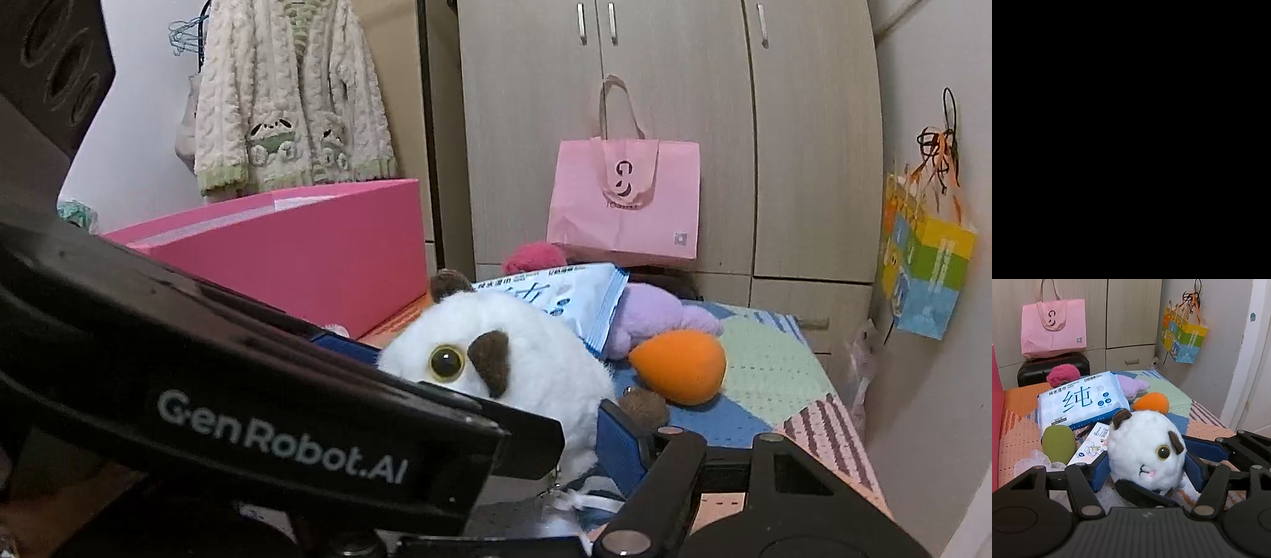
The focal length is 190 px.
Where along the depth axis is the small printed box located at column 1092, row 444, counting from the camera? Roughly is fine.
0.21 m
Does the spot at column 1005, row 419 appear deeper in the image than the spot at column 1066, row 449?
yes
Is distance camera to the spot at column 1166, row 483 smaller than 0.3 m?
yes
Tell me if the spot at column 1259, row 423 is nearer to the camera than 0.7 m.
no
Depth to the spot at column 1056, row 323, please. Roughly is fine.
0.76 m
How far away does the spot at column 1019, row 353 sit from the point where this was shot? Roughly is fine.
0.84 m
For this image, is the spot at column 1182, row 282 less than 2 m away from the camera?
yes
